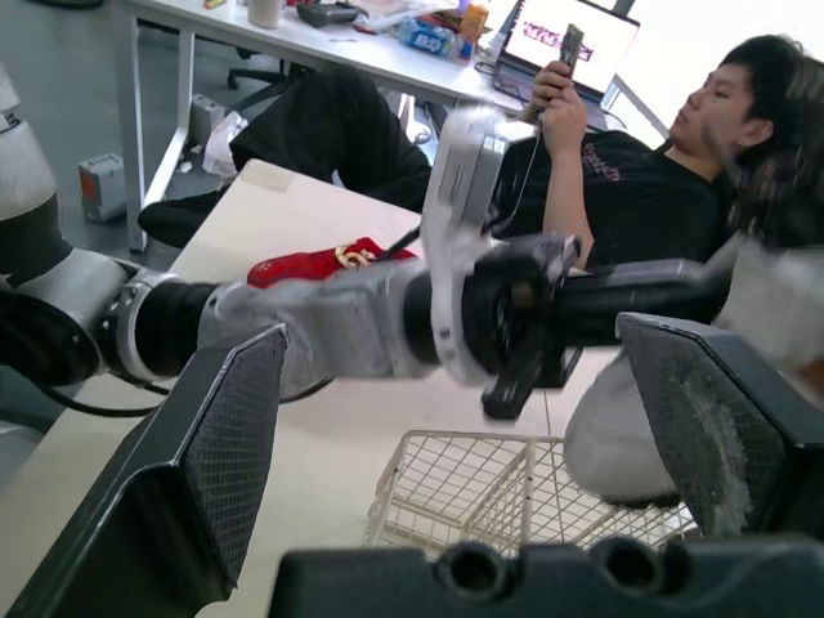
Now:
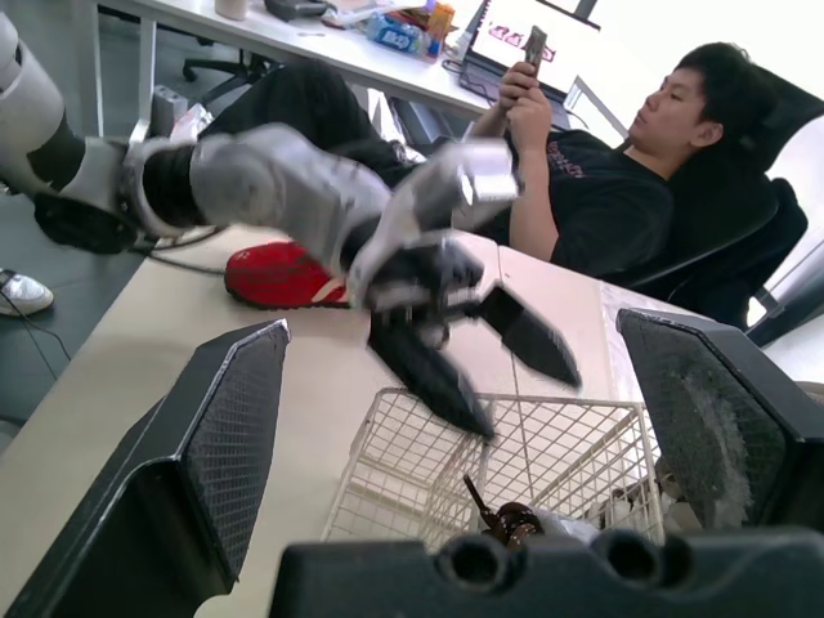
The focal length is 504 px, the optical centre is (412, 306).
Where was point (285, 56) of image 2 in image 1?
[316, 62]
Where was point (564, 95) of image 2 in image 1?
[601, 95]
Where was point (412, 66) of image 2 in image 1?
[444, 69]
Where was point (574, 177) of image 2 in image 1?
[611, 180]
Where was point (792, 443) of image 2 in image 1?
on the gripper
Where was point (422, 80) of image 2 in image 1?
[454, 83]
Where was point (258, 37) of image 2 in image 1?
[289, 45]
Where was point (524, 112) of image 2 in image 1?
[557, 114]
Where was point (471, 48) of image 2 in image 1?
[505, 49]
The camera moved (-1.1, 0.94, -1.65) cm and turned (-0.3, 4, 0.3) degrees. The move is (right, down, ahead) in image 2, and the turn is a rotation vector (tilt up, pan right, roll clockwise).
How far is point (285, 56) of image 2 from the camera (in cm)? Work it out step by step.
Same point in image 1: (316, 62)
Lens distortion: small
Without the rotation = (316, 62) rotated by (0.3, -4, -0.3) degrees = (277, 55)
Parallax in x = 277 − 285 = -8 px, too small to triangulate
Estimated depth ≈ 109.9 cm
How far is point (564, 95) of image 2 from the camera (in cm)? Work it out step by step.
Same point in image 1: (601, 95)
Lens distortion: small
Without the rotation = (601, 95) rotated by (0.3, -4, -0.3) degrees = (561, 96)
Parallax in x = 561 − 564 = -3 px, too small to triangulate
Estimated depth ≈ 146.7 cm
